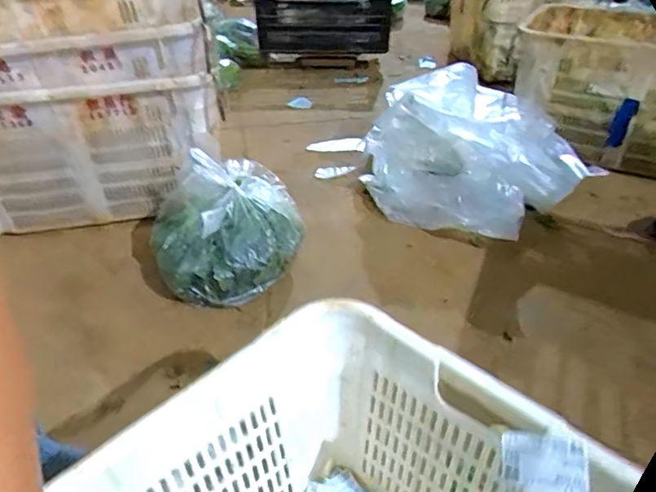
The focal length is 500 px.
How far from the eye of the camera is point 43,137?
1.067m

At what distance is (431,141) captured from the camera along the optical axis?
127.7cm

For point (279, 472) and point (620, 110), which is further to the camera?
point (620, 110)

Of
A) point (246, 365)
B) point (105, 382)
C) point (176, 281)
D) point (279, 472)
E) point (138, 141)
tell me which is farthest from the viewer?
point (138, 141)

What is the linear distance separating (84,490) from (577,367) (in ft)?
2.627

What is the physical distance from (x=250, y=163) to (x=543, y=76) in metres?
0.858

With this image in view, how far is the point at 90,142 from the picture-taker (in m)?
1.098

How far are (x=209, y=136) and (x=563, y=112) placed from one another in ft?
3.152

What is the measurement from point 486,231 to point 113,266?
33.66 inches

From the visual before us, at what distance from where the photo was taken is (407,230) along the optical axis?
1220mm

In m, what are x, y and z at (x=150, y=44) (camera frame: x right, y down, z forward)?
(-0.363, -0.412, 1.019)

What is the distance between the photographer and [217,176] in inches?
41.72

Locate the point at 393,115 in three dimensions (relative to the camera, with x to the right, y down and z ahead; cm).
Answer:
(17.9, -35.9, 136.8)

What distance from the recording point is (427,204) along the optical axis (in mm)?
1198

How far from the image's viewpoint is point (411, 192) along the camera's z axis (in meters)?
1.236

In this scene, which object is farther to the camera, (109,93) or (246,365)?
(109,93)

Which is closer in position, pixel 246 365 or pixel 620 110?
pixel 246 365

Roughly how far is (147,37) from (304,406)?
813 mm

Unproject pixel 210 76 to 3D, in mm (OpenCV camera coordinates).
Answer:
(-253, -366, 1076)

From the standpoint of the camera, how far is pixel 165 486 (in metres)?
0.492

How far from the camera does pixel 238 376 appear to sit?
0.522 meters

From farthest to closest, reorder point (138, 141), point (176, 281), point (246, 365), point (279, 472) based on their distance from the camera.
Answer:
point (138, 141)
point (176, 281)
point (279, 472)
point (246, 365)

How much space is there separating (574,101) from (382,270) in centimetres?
73.3
